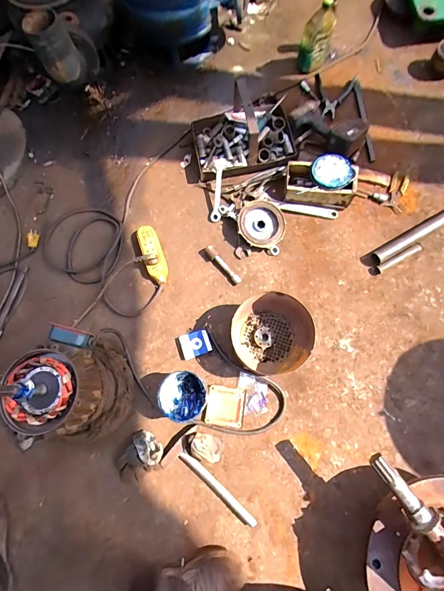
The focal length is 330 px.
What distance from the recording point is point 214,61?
1.127m

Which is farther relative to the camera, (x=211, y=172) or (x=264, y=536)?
(x=211, y=172)

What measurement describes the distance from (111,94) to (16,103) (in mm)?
396

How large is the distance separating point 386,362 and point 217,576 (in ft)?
2.157

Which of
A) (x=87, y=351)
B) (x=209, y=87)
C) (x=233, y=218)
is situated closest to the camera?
(x=87, y=351)

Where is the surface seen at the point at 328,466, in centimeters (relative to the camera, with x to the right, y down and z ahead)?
(27.2, 43.4, 82.8)

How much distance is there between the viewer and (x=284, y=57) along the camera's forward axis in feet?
3.857

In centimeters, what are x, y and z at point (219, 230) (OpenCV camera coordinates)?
(-0.8, -20.3, 101.8)

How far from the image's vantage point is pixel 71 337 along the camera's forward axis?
738mm

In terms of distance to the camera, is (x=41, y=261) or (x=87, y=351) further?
(x=41, y=261)

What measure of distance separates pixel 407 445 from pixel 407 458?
31 mm

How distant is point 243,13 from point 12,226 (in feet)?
3.699

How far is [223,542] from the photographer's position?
79.5 cm

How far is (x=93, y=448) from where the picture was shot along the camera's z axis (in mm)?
868

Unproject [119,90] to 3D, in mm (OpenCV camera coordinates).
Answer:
(-367, -739, 1172)

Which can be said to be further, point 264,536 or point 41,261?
point 41,261

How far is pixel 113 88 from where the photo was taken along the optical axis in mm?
1169

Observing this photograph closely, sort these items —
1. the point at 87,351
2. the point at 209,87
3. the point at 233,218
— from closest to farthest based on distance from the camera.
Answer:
the point at 87,351 → the point at 233,218 → the point at 209,87

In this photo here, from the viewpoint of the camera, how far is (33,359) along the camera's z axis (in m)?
0.706

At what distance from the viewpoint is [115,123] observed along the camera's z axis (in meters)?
1.153

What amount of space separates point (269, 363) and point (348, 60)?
1.058 meters

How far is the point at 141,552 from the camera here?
2.586ft

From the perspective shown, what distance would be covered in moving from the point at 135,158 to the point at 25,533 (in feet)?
3.717
